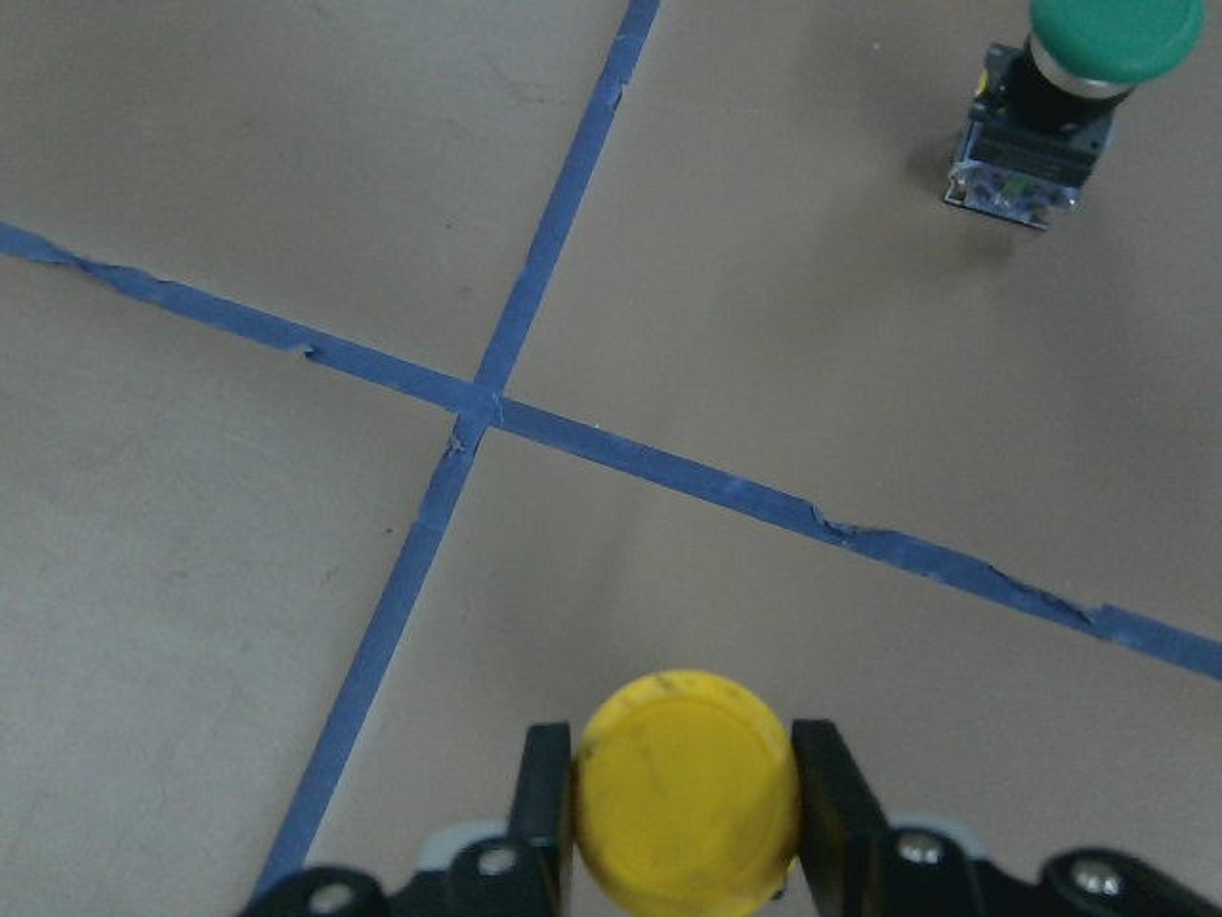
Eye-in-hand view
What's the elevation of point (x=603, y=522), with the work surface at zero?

0 mm

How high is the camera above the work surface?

257 mm

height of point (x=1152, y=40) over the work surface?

75 mm

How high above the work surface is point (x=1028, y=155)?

30 mm

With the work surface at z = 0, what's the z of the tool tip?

88 mm

